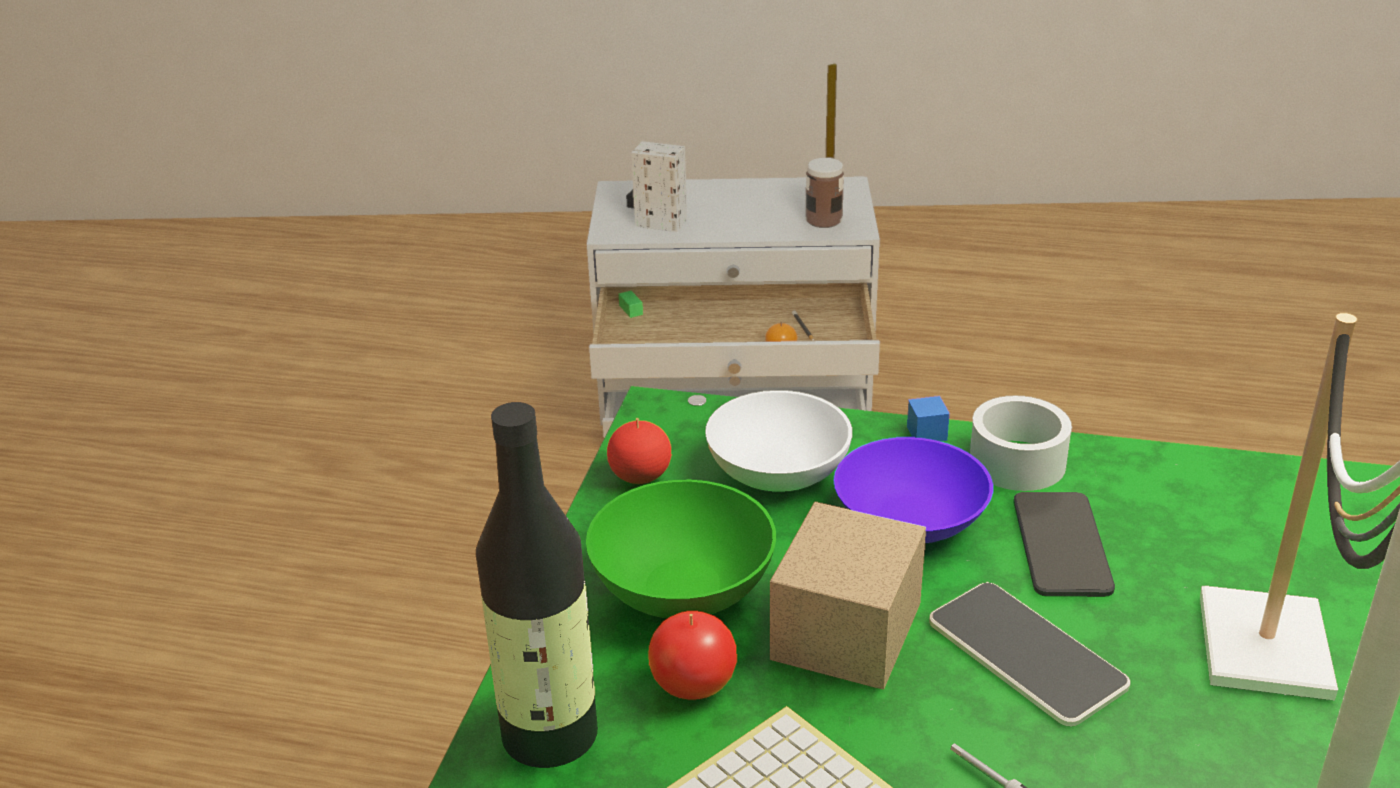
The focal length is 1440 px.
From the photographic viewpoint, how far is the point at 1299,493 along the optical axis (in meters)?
1.10

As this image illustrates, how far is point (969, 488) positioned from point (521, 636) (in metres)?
0.51

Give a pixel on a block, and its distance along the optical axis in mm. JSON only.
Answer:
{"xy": [928, 418], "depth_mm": 1438}

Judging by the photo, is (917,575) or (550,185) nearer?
(917,575)

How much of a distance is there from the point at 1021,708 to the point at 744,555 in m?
0.28

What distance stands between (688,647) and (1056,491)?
0.45 m

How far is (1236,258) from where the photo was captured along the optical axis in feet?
12.26

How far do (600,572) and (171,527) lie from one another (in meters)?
1.95

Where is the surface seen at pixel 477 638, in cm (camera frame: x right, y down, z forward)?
(-40.1, 44.1, 259.1)

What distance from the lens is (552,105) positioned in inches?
153.76

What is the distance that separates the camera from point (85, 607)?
8.827ft

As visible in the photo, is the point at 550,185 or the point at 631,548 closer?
the point at 631,548

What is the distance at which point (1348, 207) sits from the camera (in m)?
3.97

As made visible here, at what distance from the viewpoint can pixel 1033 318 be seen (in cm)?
350.3

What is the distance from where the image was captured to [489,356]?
11.214ft

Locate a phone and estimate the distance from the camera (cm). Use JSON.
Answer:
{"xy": [1063, 545], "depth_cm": 129.9}

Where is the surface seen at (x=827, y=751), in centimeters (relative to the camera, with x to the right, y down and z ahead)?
(9.6, 27.0, 108.7)

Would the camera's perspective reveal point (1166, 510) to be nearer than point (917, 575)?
No

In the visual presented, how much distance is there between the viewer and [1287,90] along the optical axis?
3.85m
